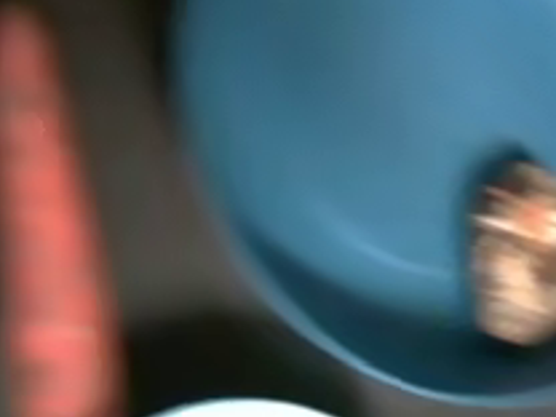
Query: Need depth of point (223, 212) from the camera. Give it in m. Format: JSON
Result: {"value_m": 0.269}
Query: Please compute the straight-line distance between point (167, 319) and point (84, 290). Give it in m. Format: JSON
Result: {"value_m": 0.036}
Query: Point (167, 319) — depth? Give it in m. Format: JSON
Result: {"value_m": 0.289}
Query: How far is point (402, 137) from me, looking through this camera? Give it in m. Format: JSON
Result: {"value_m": 0.315}
